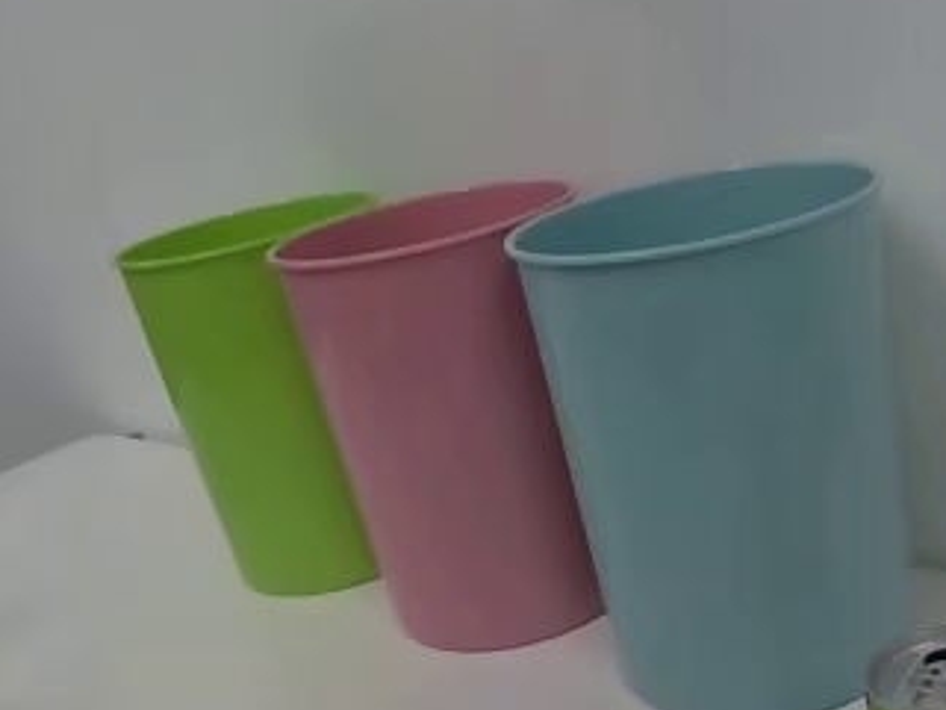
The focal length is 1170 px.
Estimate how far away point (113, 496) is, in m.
0.97
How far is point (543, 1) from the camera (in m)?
0.62
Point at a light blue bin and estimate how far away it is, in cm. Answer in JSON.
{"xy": [723, 396], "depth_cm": 45.3}
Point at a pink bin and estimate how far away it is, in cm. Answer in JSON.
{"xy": [422, 352], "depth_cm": 54.9}
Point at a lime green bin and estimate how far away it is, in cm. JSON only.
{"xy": [222, 337], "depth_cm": 65.7}
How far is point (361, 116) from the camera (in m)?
0.73
